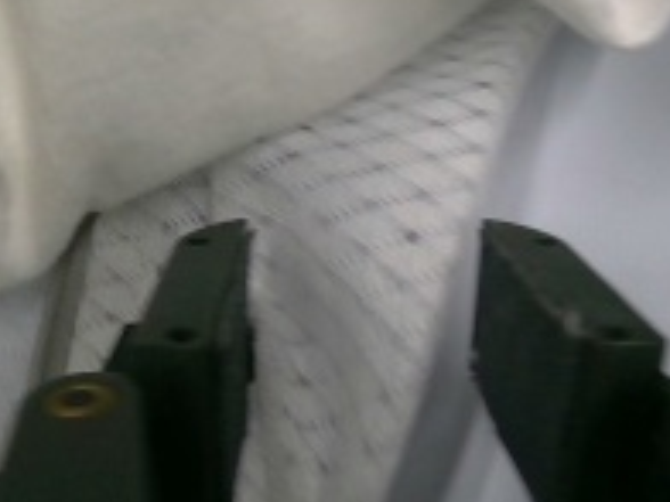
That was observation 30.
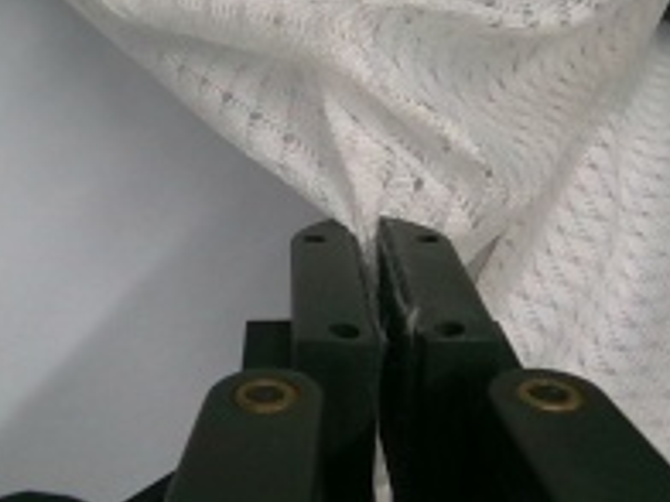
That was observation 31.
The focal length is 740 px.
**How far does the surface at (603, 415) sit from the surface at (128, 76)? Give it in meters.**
0.129 m

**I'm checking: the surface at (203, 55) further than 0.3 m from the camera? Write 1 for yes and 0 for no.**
0

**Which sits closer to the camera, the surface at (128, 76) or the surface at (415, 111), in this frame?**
the surface at (415, 111)

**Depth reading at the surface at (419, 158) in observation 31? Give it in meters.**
0.130 m

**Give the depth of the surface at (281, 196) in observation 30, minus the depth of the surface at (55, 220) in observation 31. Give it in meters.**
-0.035 m

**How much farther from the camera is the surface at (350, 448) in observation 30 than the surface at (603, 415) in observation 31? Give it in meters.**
0.028 m

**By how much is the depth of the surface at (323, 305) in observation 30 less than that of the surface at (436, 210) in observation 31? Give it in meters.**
0.022 m

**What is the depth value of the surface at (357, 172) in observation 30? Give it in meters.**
0.110 m

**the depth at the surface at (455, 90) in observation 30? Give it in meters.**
0.114 m

